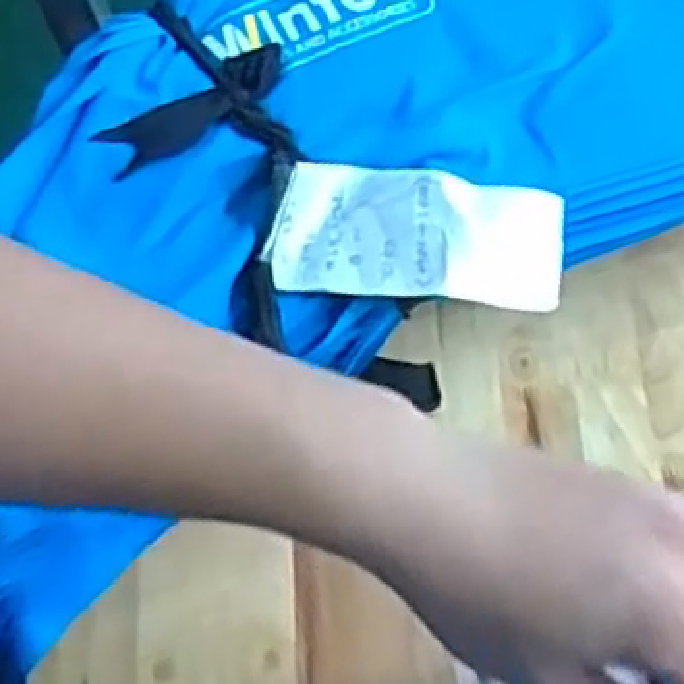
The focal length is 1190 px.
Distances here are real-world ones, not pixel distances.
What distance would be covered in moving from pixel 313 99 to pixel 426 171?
7.1cm

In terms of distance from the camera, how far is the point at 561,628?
0.365 meters

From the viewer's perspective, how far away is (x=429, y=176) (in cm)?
56.6

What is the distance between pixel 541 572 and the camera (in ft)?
1.192

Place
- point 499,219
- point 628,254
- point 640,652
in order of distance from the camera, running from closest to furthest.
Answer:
1. point 640,652
2. point 499,219
3. point 628,254

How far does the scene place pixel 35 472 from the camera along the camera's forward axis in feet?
1.260

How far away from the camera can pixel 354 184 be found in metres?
0.566

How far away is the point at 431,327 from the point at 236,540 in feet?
0.500

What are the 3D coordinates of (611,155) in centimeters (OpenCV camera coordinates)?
(13.5, -9.3, 58.2)

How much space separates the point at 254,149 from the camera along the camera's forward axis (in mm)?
583

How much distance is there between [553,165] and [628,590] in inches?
10.74

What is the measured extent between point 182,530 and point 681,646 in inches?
11.86

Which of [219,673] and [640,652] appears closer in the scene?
[640,652]

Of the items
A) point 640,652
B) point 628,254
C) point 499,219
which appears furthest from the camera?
point 628,254

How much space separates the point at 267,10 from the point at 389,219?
0.141 meters

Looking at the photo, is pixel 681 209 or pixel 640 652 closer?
pixel 640 652

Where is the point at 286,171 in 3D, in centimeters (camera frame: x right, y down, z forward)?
(-2.7, -8.3, 57.2)

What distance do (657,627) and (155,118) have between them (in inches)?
14.03

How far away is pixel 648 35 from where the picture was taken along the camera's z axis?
59.2 centimetres

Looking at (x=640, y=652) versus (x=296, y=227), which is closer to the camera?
(x=640, y=652)

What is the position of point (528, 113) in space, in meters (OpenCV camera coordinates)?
(0.093, -0.114, 0.582)

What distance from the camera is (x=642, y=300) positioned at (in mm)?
626

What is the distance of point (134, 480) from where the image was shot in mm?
383
